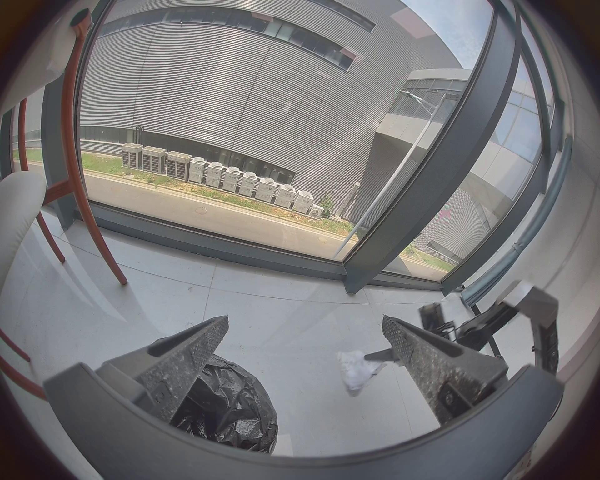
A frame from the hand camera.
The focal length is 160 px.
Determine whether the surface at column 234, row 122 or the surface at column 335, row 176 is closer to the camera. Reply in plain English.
The nearer one is the surface at column 234, row 122.
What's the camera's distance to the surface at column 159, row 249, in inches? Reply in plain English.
20.0 in from the camera.
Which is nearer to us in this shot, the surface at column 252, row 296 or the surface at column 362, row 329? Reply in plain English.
The surface at column 252, row 296, by the look of it.
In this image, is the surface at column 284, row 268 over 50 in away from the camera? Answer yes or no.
No.
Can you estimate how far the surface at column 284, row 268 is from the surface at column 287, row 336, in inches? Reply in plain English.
roughly 11.3 in
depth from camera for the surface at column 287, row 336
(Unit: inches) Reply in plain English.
20.4 in from the camera.
